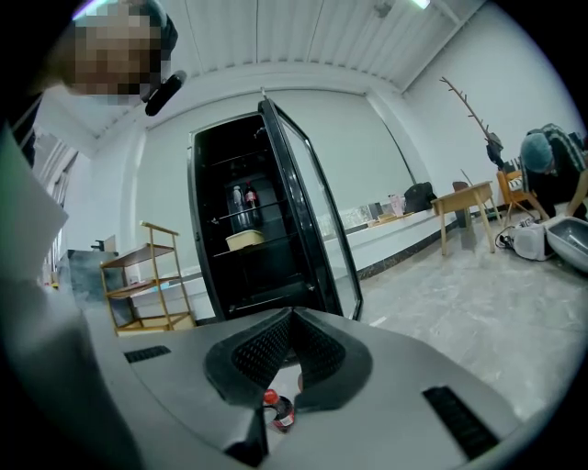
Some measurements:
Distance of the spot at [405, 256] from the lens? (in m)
1.108
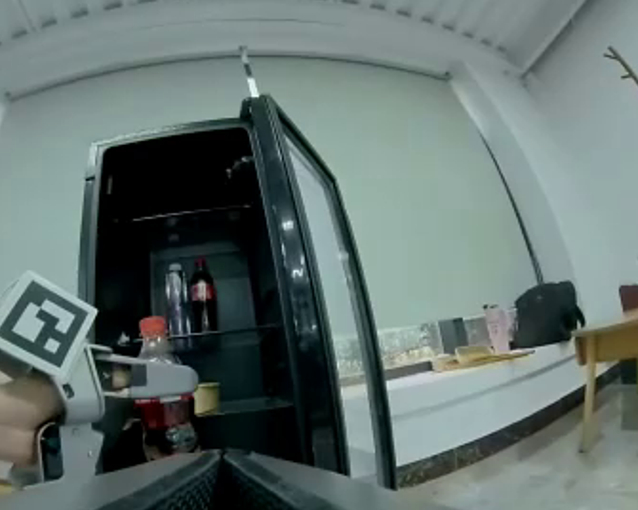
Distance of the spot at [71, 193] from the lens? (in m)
1.094
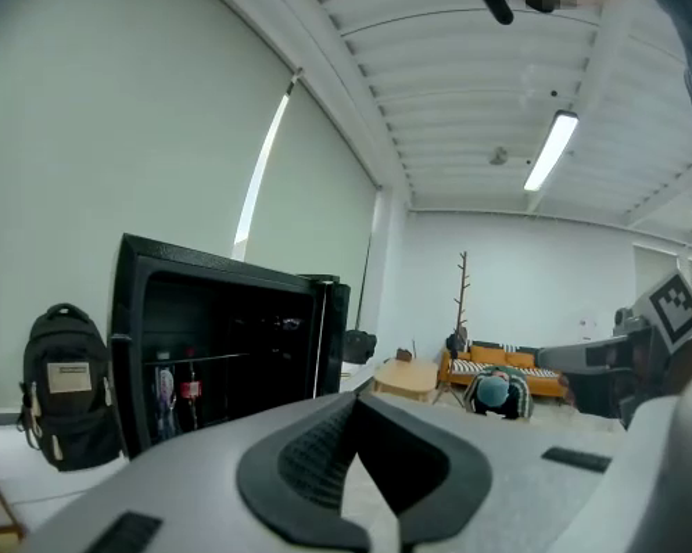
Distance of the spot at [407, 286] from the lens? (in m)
3.381
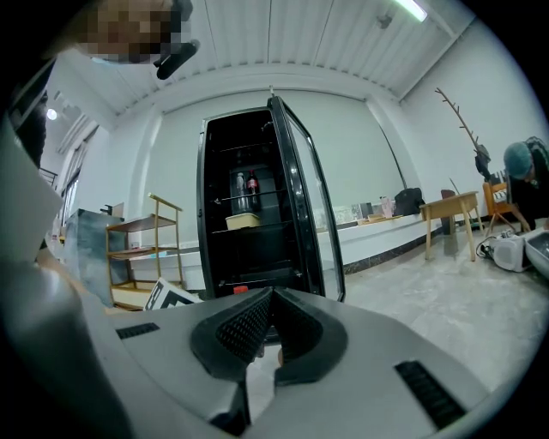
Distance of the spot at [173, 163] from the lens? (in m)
1.199
